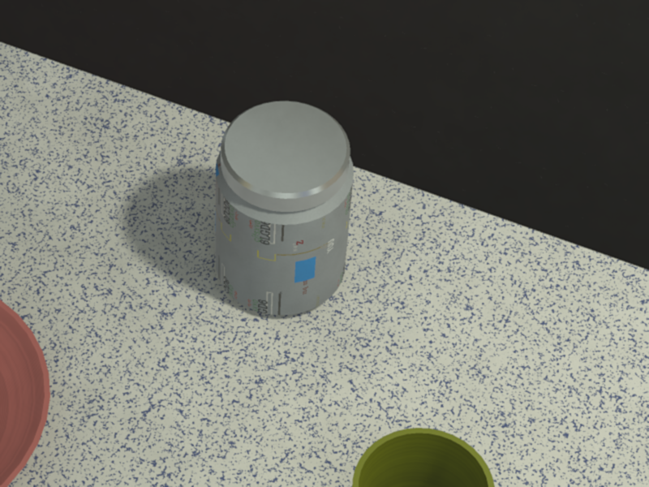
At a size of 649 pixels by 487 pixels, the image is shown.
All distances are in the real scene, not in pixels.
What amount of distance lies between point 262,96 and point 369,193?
1.587 ft

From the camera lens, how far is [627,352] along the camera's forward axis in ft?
3.292

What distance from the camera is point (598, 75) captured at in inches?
53.39

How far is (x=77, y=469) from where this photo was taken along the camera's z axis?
940mm

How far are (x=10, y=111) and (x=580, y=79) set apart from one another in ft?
1.574

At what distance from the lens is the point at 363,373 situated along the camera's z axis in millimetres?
986

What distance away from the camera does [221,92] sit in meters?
1.553

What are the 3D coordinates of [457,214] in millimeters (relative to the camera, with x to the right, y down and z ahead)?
(80, -17, 1060)

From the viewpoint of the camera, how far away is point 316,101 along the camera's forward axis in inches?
59.48

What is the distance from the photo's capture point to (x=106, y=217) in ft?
3.434

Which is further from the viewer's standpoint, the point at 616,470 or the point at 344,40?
the point at 344,40

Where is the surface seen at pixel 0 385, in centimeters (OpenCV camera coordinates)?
(-17.6, 7.7, 96.0)

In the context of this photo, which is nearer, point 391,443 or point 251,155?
point 391,443

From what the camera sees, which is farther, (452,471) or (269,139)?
(269,139)

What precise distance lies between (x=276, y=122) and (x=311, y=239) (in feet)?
0.216

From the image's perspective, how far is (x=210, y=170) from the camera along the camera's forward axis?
107.3 cm

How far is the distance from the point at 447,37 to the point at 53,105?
1.317 ft
